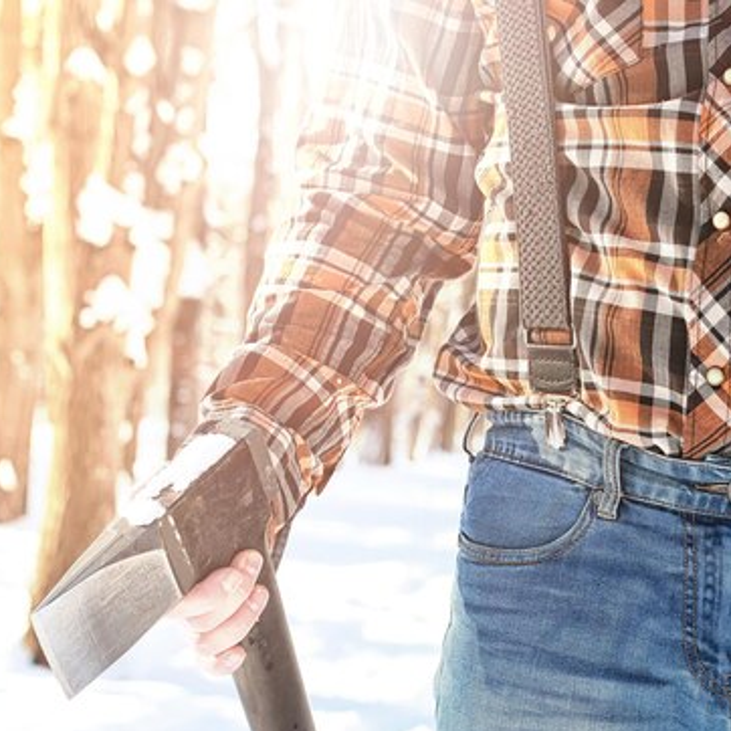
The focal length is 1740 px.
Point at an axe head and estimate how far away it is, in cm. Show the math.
Position in the image: (156, 554)
Edges: (49, 663), (263, 447)
Size in pixels = sqrt((263 - 49)^2 + (663 - 447)^2) = 304 px
True size: about 19.7 cm
Distance = focal length * true size / size in pixels = 1740 * 19.7 / 304 = 112.8 cm
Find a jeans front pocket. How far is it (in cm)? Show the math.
Position in the image: (521, 513)
Edges: (461, 513), (594, 511)
Size in pixels = sqrt((594 - 461)^2 + (513 - 511)^2) = 133 px
True size: about 9.4 cm
Distance = focal length * true size / size in pixels = 1740 * 9.4 / 133 = 123.0 cm
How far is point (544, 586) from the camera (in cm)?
119.9
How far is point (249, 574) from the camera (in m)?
1.19
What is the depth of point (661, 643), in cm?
117.7
